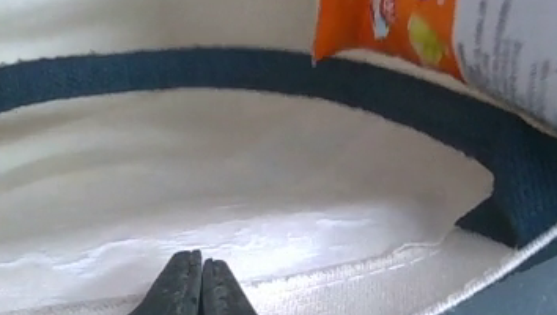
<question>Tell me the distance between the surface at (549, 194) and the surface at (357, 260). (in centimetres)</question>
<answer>Roughly 4.6 cm in a straight line.</answer>
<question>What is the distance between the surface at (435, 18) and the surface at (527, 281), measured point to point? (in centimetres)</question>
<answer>I get 39.2 cm.</answer>
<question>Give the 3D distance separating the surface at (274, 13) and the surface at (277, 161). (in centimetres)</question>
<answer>I'd say 20.1 cm.</answer>
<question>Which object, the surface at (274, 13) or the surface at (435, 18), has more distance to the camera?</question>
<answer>The surface at (274, 13), it's more distant.</answer>
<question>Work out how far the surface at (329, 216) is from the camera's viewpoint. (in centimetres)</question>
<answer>I'd estimate 17.3 cm.</answer>
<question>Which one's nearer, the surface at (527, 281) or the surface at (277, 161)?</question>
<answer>That would be the surface at (277, 161).</answer>
